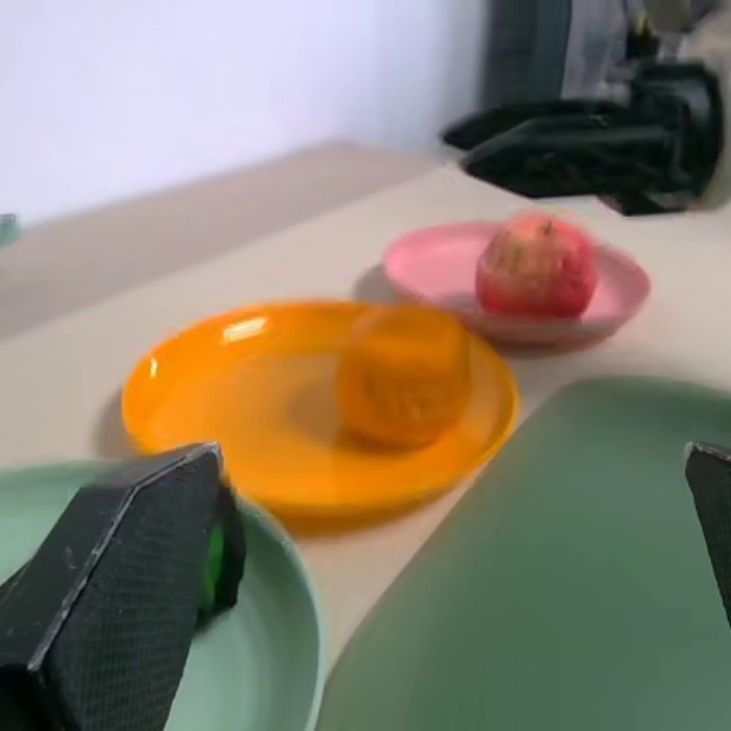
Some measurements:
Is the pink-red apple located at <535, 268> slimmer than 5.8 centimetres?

Nope

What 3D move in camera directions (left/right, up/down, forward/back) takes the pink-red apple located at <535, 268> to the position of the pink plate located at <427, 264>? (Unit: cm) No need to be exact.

6 to the left; 3 up; 12 forward

